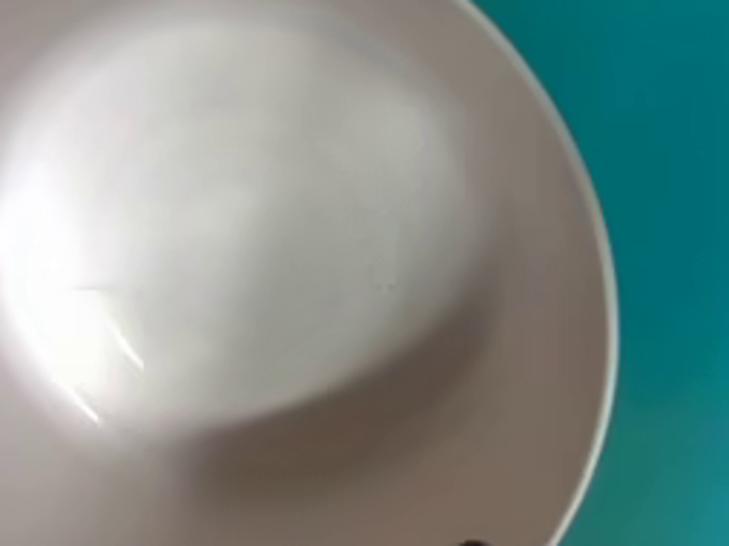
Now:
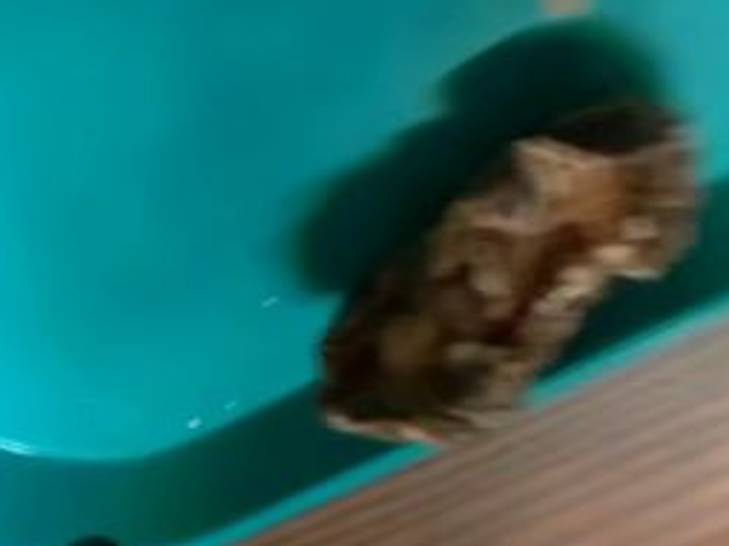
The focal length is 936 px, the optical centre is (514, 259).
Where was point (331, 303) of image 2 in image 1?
out of view
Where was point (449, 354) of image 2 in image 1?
out of view
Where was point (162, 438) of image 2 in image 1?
out of view
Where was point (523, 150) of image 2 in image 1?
out of view
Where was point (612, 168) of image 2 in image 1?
out of view
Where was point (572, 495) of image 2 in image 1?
out of view
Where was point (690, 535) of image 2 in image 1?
out of view
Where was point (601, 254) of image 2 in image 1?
out of view
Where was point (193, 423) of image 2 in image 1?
out of view
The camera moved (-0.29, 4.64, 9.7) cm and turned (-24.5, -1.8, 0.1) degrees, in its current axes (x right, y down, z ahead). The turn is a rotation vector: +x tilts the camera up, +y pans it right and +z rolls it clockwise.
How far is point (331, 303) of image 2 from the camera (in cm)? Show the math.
Match in image 1: out of view, so can't triangulate
Depth by eye ≈ 15.9 cm
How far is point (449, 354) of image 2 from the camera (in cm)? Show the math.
Match in image 1: out of view, so can't triangulate
Depth by eye ≈ 13.2 cm
